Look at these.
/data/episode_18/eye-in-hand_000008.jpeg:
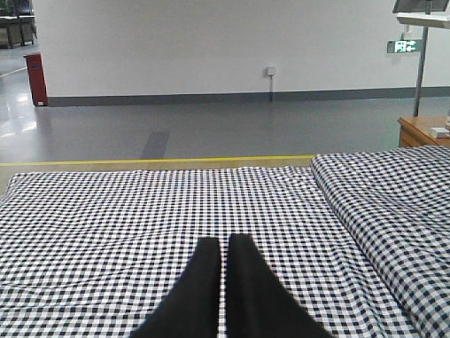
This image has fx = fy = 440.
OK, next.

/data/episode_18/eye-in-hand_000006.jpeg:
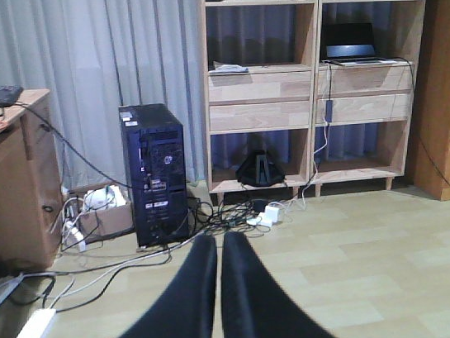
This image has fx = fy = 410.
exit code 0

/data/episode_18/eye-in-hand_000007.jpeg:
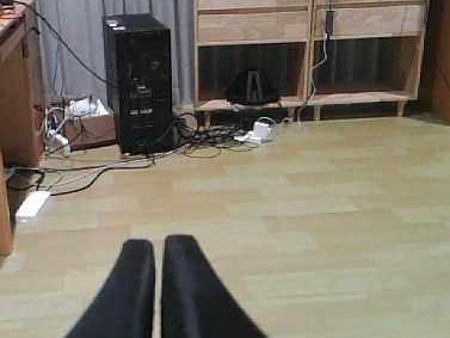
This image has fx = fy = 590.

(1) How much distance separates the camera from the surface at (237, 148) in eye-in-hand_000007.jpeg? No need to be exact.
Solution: 2868 millimetres
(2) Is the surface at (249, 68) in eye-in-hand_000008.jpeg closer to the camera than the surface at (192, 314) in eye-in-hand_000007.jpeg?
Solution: Nope
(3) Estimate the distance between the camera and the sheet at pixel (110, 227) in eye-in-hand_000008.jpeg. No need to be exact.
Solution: 1129 millimetres
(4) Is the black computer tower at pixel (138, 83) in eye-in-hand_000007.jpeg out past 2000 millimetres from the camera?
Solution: Yep
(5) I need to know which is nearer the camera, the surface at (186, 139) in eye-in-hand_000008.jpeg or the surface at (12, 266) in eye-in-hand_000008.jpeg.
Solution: The surface at (12, 266) in eye-in-hand_000008.jpeg
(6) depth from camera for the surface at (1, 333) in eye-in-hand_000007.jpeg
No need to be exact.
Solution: 1562 millimetres
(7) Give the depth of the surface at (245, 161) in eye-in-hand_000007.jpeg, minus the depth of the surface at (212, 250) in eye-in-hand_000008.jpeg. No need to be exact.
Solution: 2611 millimetres
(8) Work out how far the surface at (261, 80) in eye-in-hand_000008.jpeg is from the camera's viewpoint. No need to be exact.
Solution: 4597 millimetres
